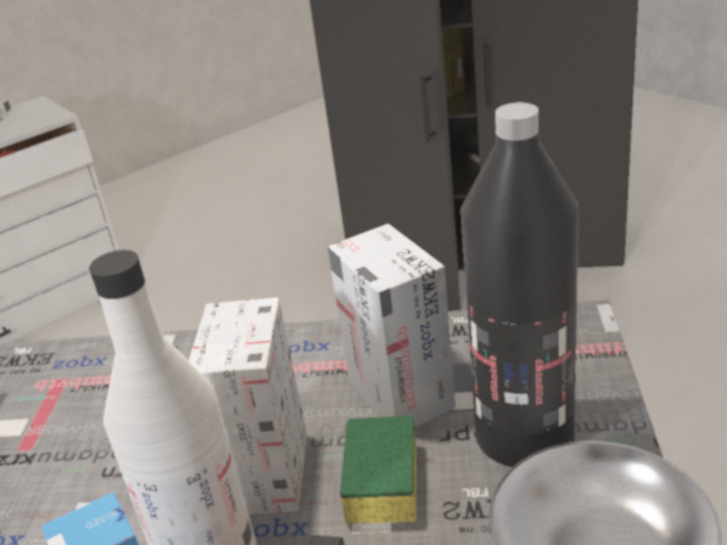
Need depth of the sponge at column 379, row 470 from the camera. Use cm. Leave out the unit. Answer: 72.0
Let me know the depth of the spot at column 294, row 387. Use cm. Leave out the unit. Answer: 77.2
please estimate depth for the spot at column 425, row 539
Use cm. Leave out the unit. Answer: 70.0
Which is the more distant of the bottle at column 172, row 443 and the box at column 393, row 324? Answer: box
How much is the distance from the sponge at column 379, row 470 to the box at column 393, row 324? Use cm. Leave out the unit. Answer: 12.3
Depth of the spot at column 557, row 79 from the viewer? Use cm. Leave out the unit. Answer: 215.2
